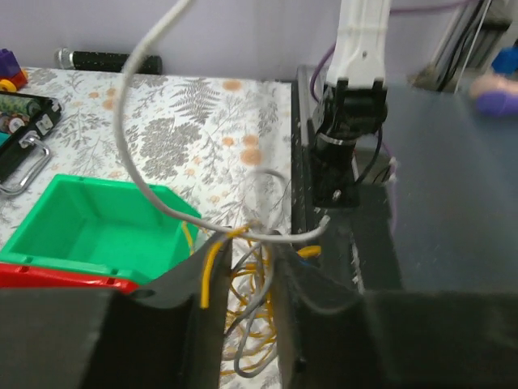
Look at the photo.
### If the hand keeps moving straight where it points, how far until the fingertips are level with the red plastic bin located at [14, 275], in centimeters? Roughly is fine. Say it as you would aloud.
five centimetres

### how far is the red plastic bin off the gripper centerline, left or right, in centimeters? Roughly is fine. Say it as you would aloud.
left by twenty-three centimetres

